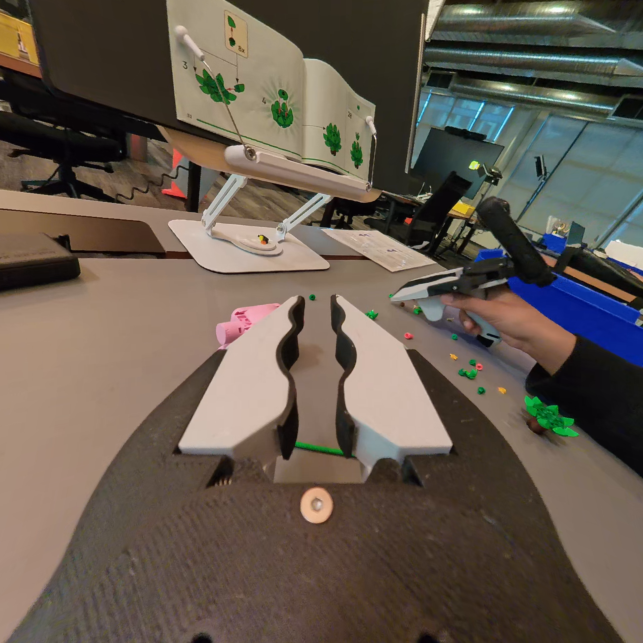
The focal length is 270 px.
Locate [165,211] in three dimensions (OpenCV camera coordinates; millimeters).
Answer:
(-258, -183, 448)

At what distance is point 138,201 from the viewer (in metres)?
2.23

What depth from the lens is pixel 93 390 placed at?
0.17 m

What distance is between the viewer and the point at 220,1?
22.8 cm

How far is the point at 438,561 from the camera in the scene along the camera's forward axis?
0.143ft

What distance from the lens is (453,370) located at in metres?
0.33

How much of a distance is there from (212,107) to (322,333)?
235mm

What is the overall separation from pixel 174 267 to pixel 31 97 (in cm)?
176.0

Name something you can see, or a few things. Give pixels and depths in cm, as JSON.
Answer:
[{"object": "white stand", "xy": [250, 254], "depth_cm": 40.8}, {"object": "grey table", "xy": [122, 341], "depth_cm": 20.9}, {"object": "blue bin", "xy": [574, 305], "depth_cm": 44.0}, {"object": "open instruction booklet", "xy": [264, 86], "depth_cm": 26.6}, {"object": "thin green rod", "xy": [317, 448], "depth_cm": 18.6}, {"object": "built green plant", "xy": [547, 419], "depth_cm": 27.3}]

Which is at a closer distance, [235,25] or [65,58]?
[65,58]

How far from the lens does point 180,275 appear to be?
30.9 cm

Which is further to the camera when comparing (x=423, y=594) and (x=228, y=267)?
(x=228, y=267)

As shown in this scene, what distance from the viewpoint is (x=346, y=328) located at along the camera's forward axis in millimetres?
105

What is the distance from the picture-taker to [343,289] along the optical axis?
0.42 m

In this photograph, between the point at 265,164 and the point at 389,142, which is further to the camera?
the point at 389,142

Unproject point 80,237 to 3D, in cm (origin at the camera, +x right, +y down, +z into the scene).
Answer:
(-27.3, -9.5, 30.6)

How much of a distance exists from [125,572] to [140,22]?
31.9 cm

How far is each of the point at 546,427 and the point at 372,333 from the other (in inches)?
10.79
